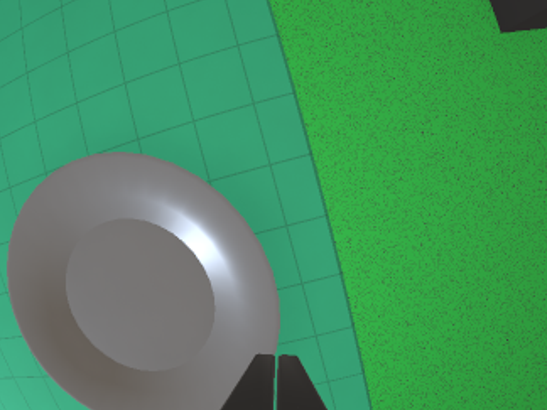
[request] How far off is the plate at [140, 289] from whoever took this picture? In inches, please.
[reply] 9.0 in
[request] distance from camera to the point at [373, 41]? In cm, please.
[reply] 103.4 cm
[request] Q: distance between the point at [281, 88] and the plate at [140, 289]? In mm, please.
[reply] 150 mm
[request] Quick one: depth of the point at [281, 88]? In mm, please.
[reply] 214 mm
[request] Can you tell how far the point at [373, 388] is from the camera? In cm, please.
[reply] 117.3 cm
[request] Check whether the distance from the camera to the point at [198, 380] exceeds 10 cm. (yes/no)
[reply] yes
